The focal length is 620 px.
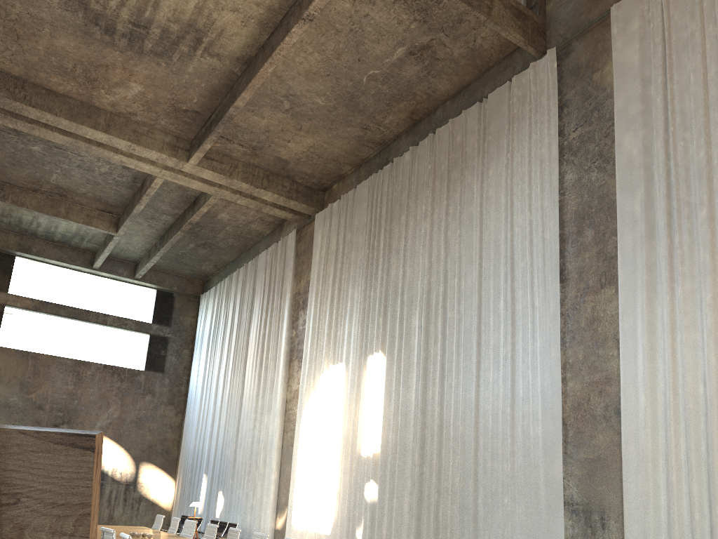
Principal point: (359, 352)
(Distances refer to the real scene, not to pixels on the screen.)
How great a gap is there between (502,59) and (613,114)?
3156mm

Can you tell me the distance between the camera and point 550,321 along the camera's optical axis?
882cm

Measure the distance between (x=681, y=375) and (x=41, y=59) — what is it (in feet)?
40.8

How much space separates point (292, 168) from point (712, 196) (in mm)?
10210

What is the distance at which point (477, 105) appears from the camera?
1114 cm

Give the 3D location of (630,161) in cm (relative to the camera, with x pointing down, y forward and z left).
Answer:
(-253, 817, -359)

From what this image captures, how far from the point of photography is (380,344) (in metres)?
12.2

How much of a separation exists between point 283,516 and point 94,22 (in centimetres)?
1086

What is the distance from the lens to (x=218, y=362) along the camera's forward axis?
2000 centimetres

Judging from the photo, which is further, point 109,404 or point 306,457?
point 109,404

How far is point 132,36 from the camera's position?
11120mm

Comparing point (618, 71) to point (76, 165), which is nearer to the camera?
point (618, 71)

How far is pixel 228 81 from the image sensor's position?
12.1m

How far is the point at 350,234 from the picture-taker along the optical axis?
46.6 feet

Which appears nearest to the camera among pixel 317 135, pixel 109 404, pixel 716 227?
pixel 716 227

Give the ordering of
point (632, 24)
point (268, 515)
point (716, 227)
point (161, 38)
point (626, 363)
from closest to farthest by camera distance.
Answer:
point (716, 227)
point (626, 363)
point (632, 24)
point (161, 38)
point (268, 515)

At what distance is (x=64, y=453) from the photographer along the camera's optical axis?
79 centimetres

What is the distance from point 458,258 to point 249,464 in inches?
343

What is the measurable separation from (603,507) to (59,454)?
794cm

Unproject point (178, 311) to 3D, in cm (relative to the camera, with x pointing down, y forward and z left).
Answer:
(-157, 2330, 683)

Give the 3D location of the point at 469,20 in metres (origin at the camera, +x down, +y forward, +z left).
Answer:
(-5.51, 10.21, -1.83)

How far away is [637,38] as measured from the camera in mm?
8421

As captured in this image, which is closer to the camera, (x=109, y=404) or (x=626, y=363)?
(x=626, y=363)
